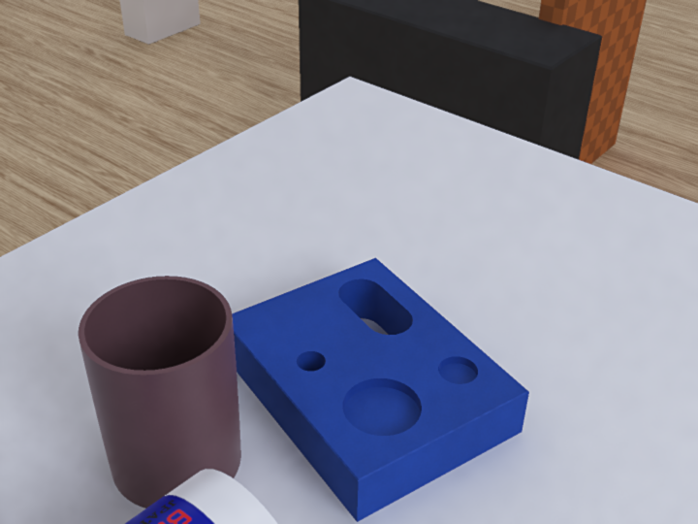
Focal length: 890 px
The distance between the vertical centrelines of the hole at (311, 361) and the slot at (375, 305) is 4.6cm.
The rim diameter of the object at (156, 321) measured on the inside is 5.0cm.
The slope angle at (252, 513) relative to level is 15°.
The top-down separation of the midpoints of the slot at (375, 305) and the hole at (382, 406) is 6.3cm.
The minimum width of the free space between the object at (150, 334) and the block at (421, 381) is 1.8cm.
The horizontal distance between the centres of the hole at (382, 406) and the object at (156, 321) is 8.4cm.
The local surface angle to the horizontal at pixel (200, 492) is 20°.
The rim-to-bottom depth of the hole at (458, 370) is 0.4cm.
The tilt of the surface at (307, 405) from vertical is 90°.
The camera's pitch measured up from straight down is 53°.
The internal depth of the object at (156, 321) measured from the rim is 7.1cm.
